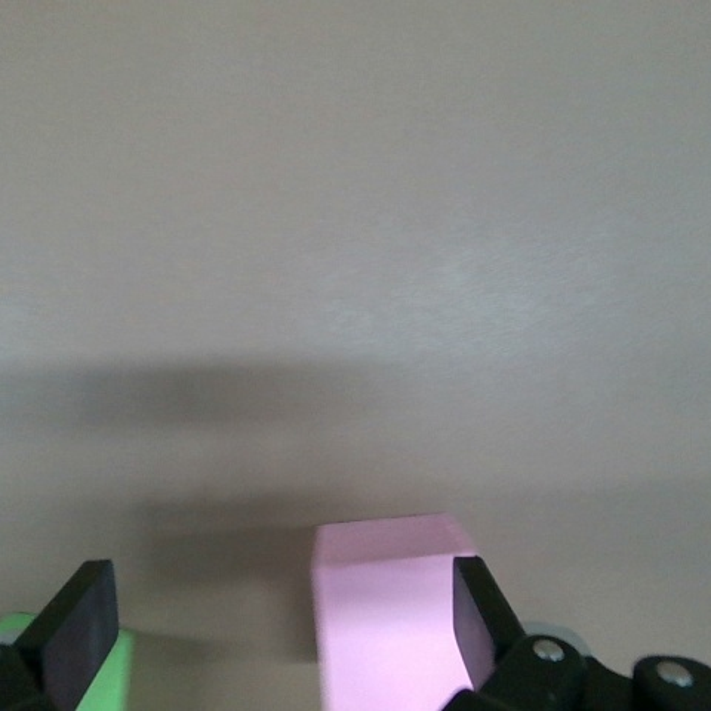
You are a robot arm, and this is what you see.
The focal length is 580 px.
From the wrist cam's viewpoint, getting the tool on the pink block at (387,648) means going down.
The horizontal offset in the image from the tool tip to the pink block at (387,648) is 3.5 cm right.
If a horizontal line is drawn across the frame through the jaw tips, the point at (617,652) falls below it.
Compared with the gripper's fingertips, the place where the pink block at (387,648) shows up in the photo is lower.
